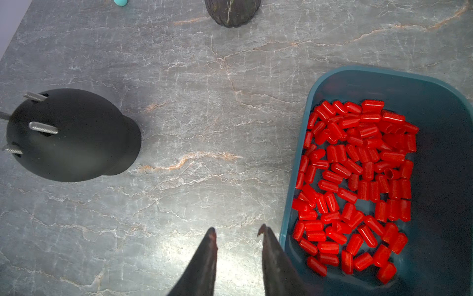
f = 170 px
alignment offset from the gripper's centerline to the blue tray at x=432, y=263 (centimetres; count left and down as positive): -20.2, 9.3
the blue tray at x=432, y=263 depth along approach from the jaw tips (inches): 1.6
